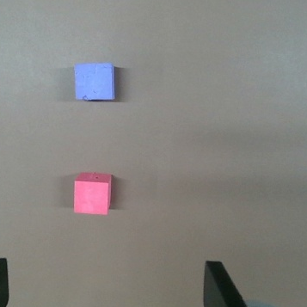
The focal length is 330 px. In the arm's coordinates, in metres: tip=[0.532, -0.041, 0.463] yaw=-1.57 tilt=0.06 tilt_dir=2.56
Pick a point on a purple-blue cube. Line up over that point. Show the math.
Purple-blue cube: pixel (95, 81)
Going straight down, the gripper lands at: (131, 152)
Offset right in the picture ≈ -0.056 m
Offset up in the picture ≈ 0.127 m
Picture right, in the arm's axes = (cos(yaw), sin(yaw)) = (cos(-1.57), sin(-1.57)) = (0.001, -1.000)
Picture up, in the arm's axes = (-sin(yaw), cos(yaw)) = (1.000, 0.001)
Move = offset right · picture right + offset up · picture up = -0.056 · (0.001, -1.000) + 0.127 · (1.000, 0.001) = (0.127, 0.056) m
New position = tip + move = (0.532, -0.041) + (0.127, 0.056) = (0.659, 0.015) m
Length of the move = √(0.127² + 0.056²) = 0.139 m
Lined up before the move (within 0.02 m)? 0.139 ≥ 0.02, so no
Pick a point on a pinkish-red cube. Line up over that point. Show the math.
Pinkish-red cube: pixel (91, 193)
Going straight down, the gripper lands at: (131, 152)
Offset right in the picture ≈ -0.069 m
Offset up in the picture ≈ -0.066 m
Picture right, in the arm's axes = (cos(yaw), sin(yaw)) = (cos(-1.57), sin(-1.57)) = (0.001, -1.000)
Picture up, in the arm's axes = (-sin(yaw), cos(yaw)) = (1.000, 0.001)
Move = offset right · picture right + offset up · picture up = -0.069 · (0.001, -1.000) + (-0.066) · (1.000, 0.001) = (-0.066, 0.069) m
New position = tip + move = (0.532, -0.041) + (-0.066, 0.069) = (0.466, 0.028) m
Length of the move = √((-0.066)² + 0.069²) = 0.095 m
Lined up before the move (within 0.02 m)? 0.095 ≥ 0.02, so no
